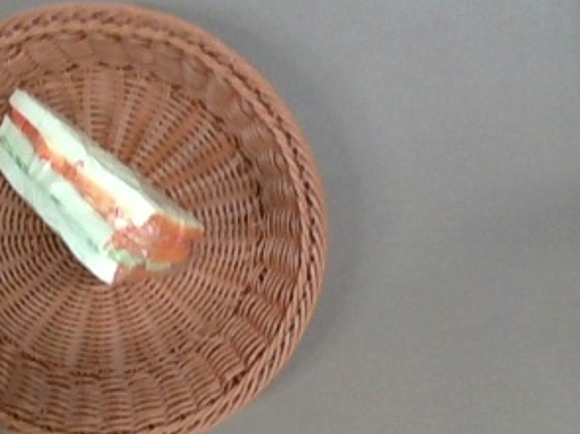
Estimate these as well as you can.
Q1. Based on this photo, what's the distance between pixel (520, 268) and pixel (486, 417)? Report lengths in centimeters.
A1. Straight line: 11.5 cm.

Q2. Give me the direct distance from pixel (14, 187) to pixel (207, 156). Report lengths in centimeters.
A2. The distance is about 12.8 cm.

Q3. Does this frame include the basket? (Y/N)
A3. Y.

